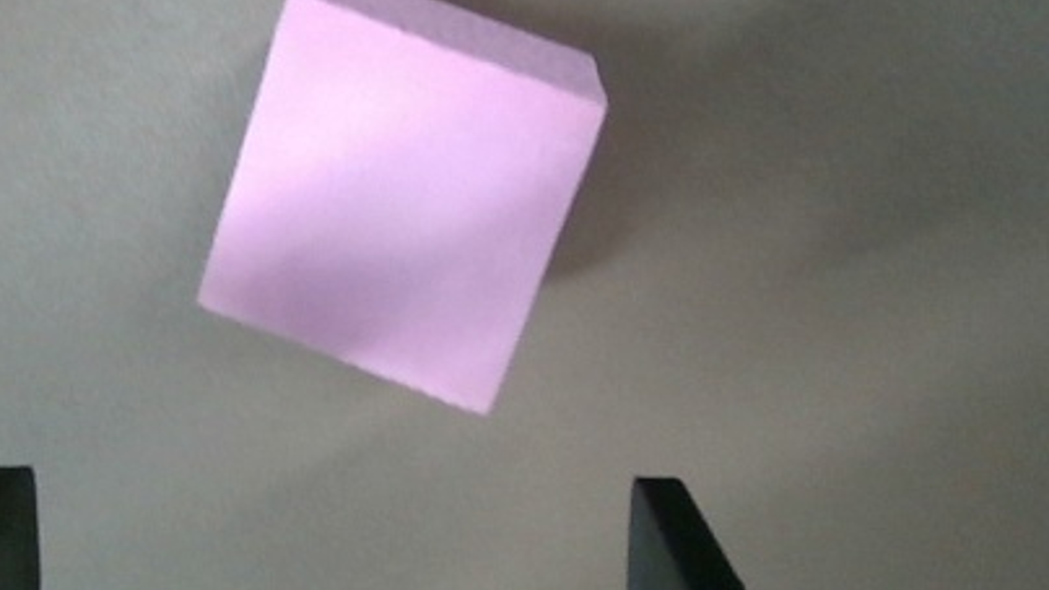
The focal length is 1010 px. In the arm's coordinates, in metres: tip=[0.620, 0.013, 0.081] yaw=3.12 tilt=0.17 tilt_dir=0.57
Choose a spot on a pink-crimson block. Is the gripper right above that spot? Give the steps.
Pink-crimson block: pixel (421, 133)
Where the gripper would land: (406, 331)
Error right in the picture ≈ 0.013 m
Error up in the picture ≈ 0.060 m
Picture right, in the arm's axes = (cos(yaw), sin(yaw)) = (cos(3.12), sin(3.12)) = (-1.000, 0.022)
Picture up, in the arm's axes = (-sin(yaw), cos(yaw)) = (-0.022, -1.000)
Move = error right × picture right + error up × picture up = 0.013 × (-1.000, 0.022) + 0.060 × (-0.022, -1.000) = (-0.014, -0.060) m
Target = tip + move = (0.620, 0.013) + (-0.014, -0.060) = (0.606, -0.047) m
Distance to move = √((-0.014)² + (-0.060)²) = 0.062 m
Lined up (within 0.02 m)? 0.062 ≥ 0.02, so no
